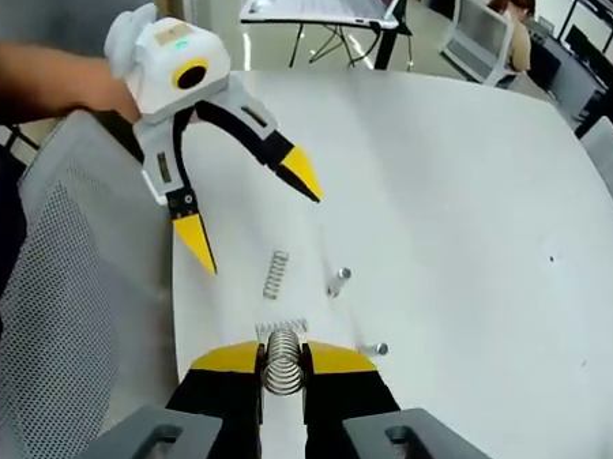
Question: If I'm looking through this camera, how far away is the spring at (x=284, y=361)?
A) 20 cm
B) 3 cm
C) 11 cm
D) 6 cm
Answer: C

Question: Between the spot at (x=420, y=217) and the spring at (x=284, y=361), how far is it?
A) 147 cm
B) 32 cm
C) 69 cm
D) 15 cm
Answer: B

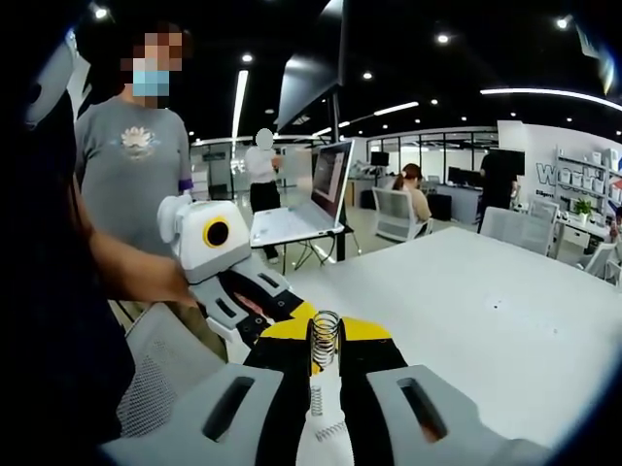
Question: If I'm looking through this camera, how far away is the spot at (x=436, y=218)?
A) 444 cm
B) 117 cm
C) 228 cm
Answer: A

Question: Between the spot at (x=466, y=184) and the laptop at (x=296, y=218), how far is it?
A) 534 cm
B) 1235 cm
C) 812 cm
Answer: A

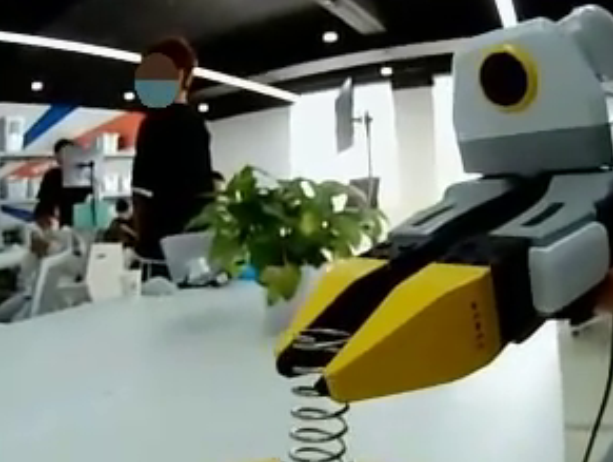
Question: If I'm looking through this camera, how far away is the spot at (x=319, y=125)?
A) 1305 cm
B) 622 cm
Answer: B

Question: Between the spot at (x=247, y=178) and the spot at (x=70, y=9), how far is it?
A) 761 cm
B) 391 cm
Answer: B

